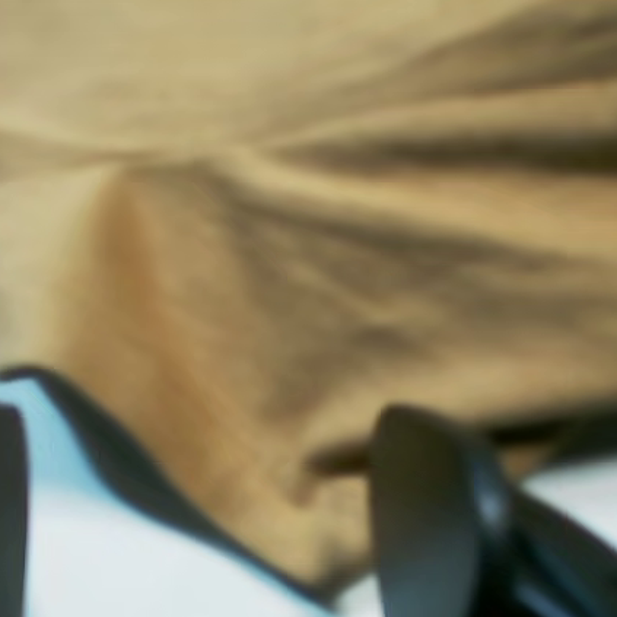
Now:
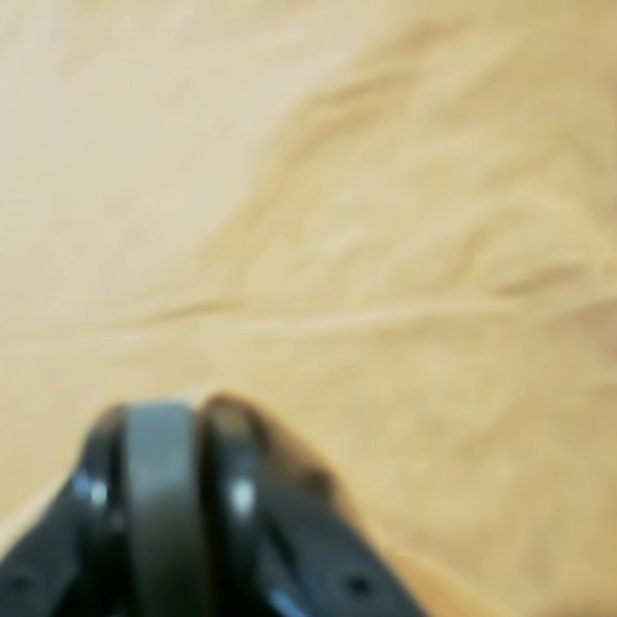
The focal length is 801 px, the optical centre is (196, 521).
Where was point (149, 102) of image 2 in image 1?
out of view
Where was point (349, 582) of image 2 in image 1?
on the gripper
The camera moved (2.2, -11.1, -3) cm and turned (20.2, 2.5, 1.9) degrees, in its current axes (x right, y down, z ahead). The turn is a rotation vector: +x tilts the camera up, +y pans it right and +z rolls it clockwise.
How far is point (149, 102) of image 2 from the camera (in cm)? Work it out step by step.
Match in image 1: out of view, so can't triangulate
Depth by eye ≈ 28.9 cm
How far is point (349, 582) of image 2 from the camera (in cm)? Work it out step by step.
Match in image 1: it moves with the camera, so can't triangulate
Depth by eye ≈ 8.2 cm
